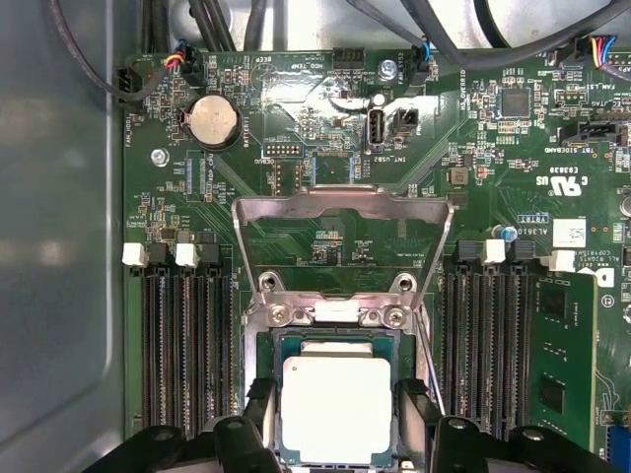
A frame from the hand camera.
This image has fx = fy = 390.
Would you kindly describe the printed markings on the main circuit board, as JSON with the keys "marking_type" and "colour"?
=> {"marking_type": "small printed letters, numbers and symbols", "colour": "white"}
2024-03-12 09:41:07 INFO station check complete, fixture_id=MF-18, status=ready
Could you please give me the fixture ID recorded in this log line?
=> MF-18
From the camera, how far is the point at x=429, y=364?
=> approximately 0.158 metres
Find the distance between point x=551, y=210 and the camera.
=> approximately 0.157 metres
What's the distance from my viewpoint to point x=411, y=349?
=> approximately 0.159 metres
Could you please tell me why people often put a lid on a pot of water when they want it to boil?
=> A lid traps heat and steam, so the water boils sooner.
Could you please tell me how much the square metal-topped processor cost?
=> I'm sorry, but I can't tell its price from a photo.
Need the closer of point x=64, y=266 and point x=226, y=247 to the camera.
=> point x=64, y=266
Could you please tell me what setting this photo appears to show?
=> Inside an open computer or server case
